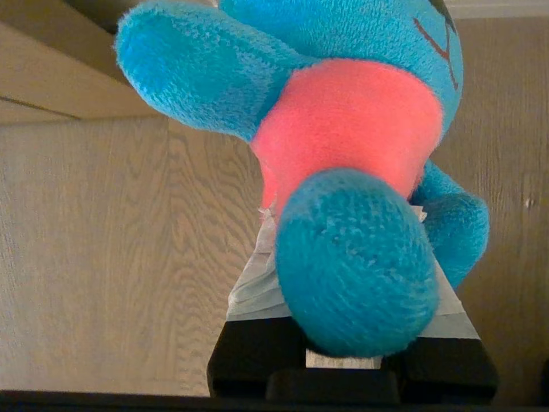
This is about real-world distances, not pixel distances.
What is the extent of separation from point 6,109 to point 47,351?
38.3 centimetres

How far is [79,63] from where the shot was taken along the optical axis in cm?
32.8

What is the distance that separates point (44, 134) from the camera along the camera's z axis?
597 millimetres

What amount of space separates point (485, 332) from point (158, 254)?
1.687 feet

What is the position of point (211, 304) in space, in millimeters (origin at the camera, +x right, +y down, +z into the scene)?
(-97, 154, 582)

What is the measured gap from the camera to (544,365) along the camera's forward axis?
526 millimetres

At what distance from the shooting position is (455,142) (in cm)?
52.4

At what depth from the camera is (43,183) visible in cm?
60.3

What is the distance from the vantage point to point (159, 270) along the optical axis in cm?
58.9

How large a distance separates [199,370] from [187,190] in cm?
28.4

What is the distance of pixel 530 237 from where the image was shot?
519 millimetres

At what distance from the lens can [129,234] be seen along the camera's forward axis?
591mm

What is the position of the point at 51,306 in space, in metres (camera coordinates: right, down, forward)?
(-0.357, 0.162, 0.617)

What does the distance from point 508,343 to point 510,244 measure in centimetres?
15.1
